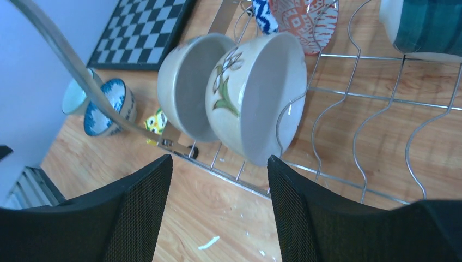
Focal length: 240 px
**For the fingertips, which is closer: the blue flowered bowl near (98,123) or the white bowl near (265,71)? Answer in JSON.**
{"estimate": "white bowl"}

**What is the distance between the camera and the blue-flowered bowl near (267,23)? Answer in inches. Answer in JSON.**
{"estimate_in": 8.6}

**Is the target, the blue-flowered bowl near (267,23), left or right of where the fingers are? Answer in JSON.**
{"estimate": "right"}

